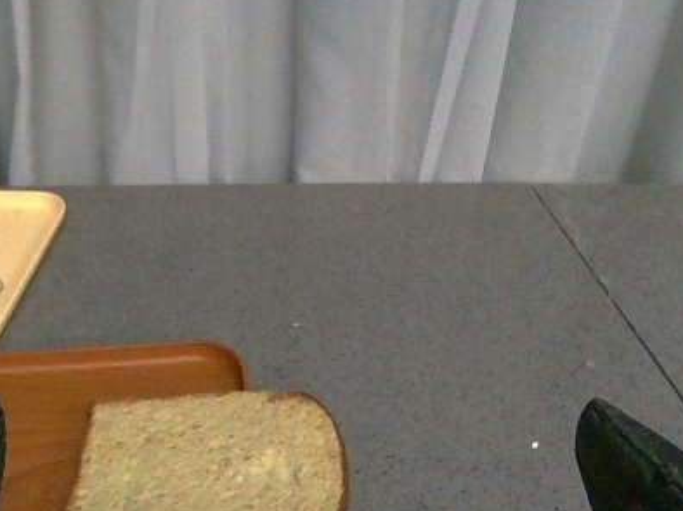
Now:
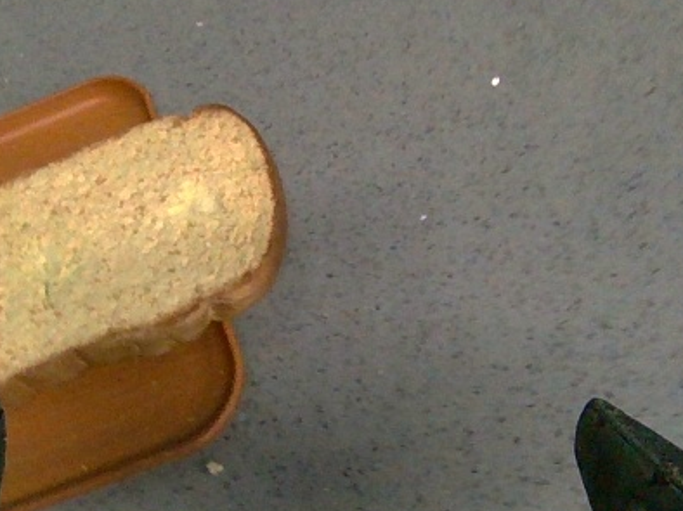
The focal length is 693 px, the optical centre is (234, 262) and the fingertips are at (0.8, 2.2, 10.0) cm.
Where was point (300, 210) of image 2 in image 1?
[353, 504]
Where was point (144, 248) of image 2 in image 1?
[222, 495]
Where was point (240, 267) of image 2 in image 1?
out of view
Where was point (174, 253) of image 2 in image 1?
[247, 507]
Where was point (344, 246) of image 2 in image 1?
out of view
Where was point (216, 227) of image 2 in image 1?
[288, 496]
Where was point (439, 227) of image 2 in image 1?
out of view
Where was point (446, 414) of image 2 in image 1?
out of view
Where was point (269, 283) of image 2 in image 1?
out of view
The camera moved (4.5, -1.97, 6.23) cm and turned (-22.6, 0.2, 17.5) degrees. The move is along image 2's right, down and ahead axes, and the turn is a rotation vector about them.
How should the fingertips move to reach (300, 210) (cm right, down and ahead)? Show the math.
In image 1: (353, 504)
Lens distortion: small
Without the rotation = (353, 504) rotated by (22.6, -0.2, -17.5) degrees = (369, 182)
Shift in x = 369 − 300 = 69 px
Pixels from centre = 369 − 234 = 135 px
Depth = (focal length × move right − pixels from centre × move ahead) ÷ shift = (693 × 4.5 − 135 × 6.23) ÷ 69 = (3118.5 − 841.05) ÷ 69 = 2277.45 ÷ 69 = 33.0 cm
Right of the camera = (x − centre x) × depth ÷ focal length = (300 − 234) × 33.0 ÷ 693 = 3.1 cm
Down from the camera = (y − centre y) × depth ÷ focal length = (210 − 262) × 33.0 ÷ 693 = -2.5 cm
Offset = (right, down, depth) − fingertips = (3.1, -2.5, 33.0) − (0.8, 2.2, 10.0) = (2.3, -4.7, 23.0) cm
Is that point where the fingertips would close? no
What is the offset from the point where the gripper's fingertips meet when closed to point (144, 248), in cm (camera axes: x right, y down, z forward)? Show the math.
In image 1: (222, 495)
Lens distortion: small
Without the rotation = (222, 495) rotated by (22.6, -0.2, -17.5) degrees = (247, 211)
Shift in x = 247 − 144 = 103 px
Pixels from centre = 247 − 234 = 13 px
Depth = (focal length × move right − pixels from centre × move ahead) ÷ shift = (693 × 4.5 − 13 × 6.23) ÷ 103 = (3118.5 − 80.99) ÷ 103 = 3037.51 ÷ 103 = 29.5 cm
Right of the camera = (x − centre x) × depth ÷ focal length = (144 − 234) × 29.5 ÷ 693 = -3.8 cm
Down from the camera = (y − centre y) × depth ÷ focal length = (248 − 262) × 29.5 ÷ 693 = -0.6 cm
Offset = (right, down, depth) − fingertips = (-3.8, -0.6, 29.5) − (0.8, 2.2, 10.0) = (-4.6, -2.8, 19.5) cm
Is that point where the fingertips would close? no
